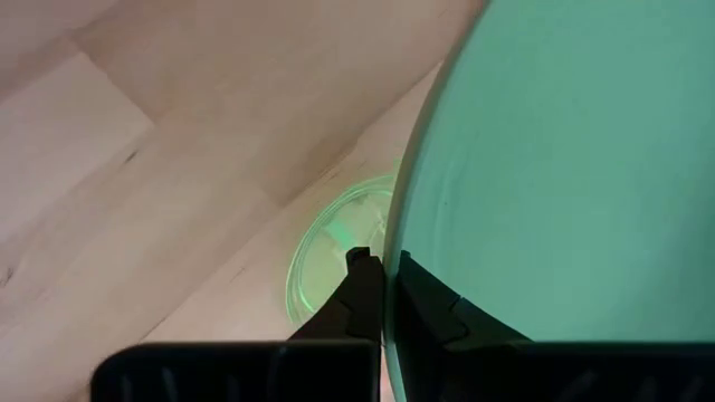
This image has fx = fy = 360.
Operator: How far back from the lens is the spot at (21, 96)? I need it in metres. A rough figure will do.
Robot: 0.15m
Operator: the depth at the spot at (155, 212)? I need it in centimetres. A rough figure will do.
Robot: 20cm
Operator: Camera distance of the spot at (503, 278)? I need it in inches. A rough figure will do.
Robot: 5in
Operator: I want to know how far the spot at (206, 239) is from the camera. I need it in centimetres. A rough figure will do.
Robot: 22cm
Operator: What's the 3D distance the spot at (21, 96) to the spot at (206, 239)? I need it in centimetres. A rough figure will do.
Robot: 11cm
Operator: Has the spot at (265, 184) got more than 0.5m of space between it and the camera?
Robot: No
